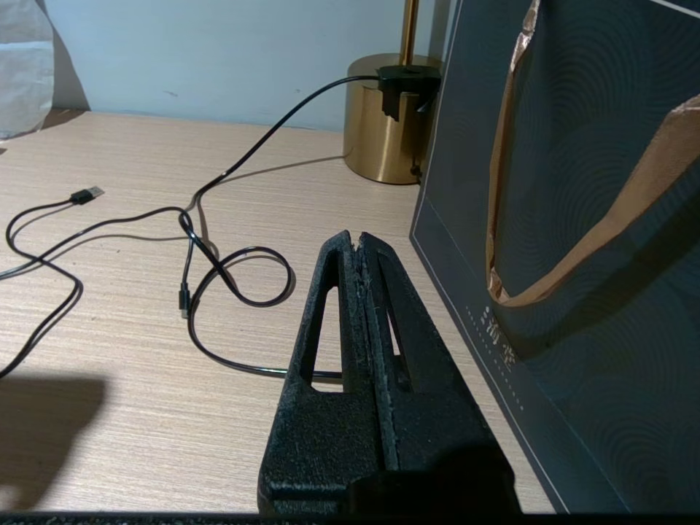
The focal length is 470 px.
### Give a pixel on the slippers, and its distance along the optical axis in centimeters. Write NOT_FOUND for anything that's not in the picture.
NOT_FOUND

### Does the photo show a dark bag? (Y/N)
Y

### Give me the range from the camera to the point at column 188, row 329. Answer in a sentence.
The camera depth at the point at column 188, row 329 is 37.0 centimeters.

